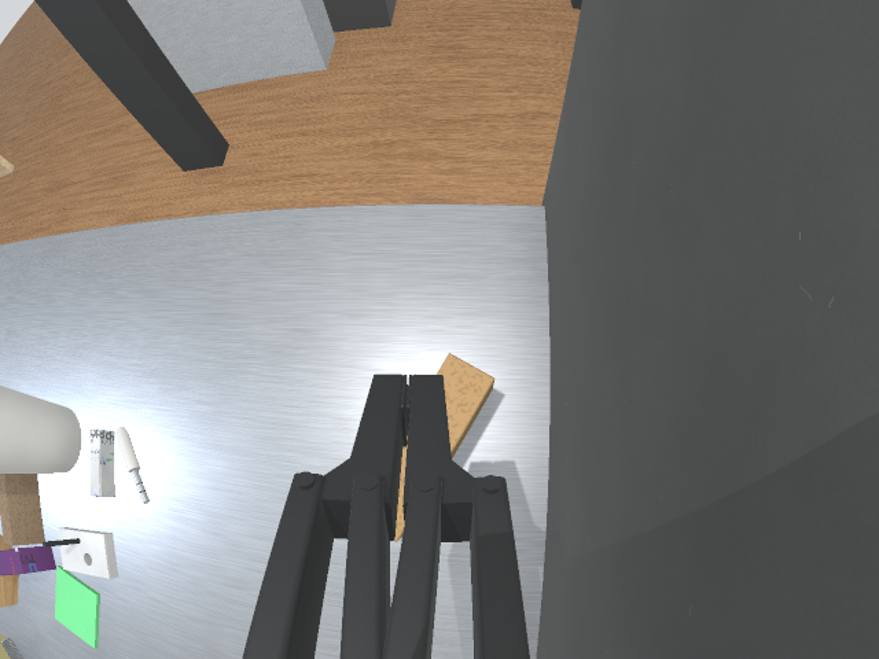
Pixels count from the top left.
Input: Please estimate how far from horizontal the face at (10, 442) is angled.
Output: Approximately 87 degrees.
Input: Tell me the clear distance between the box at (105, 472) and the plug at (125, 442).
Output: Approximately 0.9 cm.
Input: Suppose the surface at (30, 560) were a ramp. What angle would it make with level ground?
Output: Approximately 90 degrees.
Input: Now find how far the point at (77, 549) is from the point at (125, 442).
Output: Approximately 12.4 cm.
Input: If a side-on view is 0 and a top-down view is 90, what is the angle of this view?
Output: Approximately 73 degrees.
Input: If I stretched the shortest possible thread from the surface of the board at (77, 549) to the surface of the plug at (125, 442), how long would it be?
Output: Approximately 5.7 cm.
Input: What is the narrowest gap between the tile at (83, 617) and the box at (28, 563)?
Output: Approximately 0.5 cm.
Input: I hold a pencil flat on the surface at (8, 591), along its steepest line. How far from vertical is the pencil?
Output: Approximately 0 degrees.
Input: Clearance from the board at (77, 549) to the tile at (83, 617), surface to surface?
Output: Approximately 0.6 cm.
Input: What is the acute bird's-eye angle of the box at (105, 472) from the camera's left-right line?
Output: Approximately 85 degrees.
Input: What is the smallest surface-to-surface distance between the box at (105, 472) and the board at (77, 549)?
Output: Approximately 3.3 cm.
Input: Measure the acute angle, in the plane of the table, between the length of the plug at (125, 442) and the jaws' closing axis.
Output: Approximately 59 degrees.
